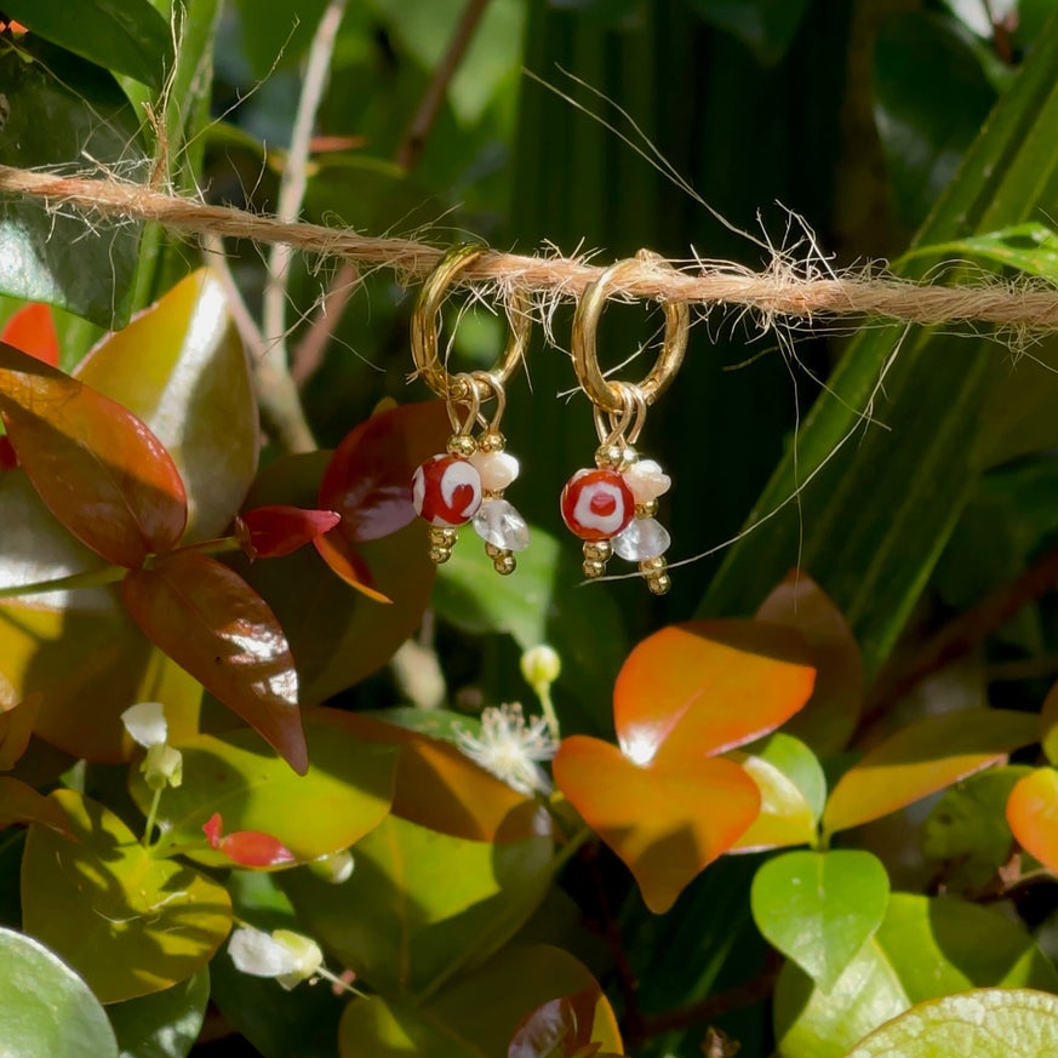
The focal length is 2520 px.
How far does the camera sit from the pair of gold hoop earrings seen at column 492, row 468? A rough figure will do.
=> Seen from the camera, the pair of gold hoop earrings seen at column 492, row 468 lies at a depth of 26 centimeters.
How far does the camera sit from the red leaf seen at column 87, row 458? A rough figure will do.
=> Seen from the camera, the red leaf seen at column 87, row 458 lies at a depth of 28 centimeters.
How far does the camera sit from the spot at pixel column 665, row 848? A rough figure will do.
=> Seen from the camera, the spot at pixel column 665, row 848 lies at a depth of 28 centimeters.
How far does the camera sit from the spot at pixel column 23, row 608? A rough figure will do.
=> Seen from the camera, the spot at pixel column 23, row 608 lies at a depth of 29 centimeters.
